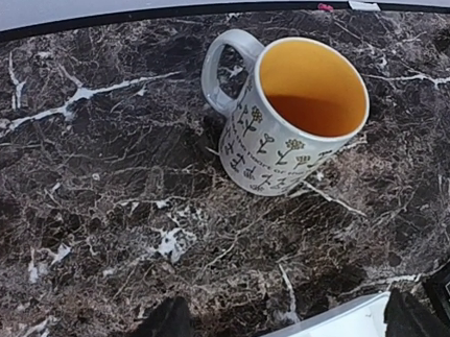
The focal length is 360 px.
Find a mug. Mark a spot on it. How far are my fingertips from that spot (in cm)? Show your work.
Where the fingertips would meet: at (288, 314), depth ≈ 9.2 cm
Mug: at (300, 106), depth ≈ 31.4 cm
Forward = object depth − fingertip depth = 31.4 − 9.2 = 22.2 cm
Right of the fingertips ≈ 1.5 cm
Down from the fingertips ≈ -6.9 cm
Total distance = √(forward² + right² + down²) = √(22.2² + 1.5² + (-6.9)²) = 23.3 cm
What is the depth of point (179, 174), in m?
0.304
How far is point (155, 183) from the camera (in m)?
0.292
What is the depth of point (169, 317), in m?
0.084
